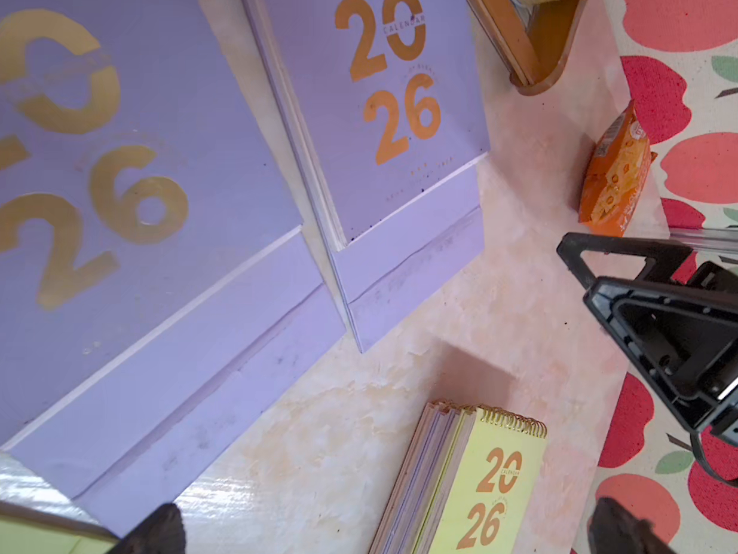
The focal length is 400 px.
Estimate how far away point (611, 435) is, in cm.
79.1
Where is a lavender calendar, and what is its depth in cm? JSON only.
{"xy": [63, 260], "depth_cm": 15.7}
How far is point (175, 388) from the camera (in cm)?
19.7
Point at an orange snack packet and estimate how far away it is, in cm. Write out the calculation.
Location: (617, 168)
Opposite edges: (591, 158), (644, 179)
Size in the image = sqrt((644 - 591)**2 + (179 - 158)**2) = 57 px
Actual size ~ 6.7 cm
Distance = focal length * actual size / size in the image = 400 * 6.7 / 57 = 47.0 cm
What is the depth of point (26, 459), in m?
0.161
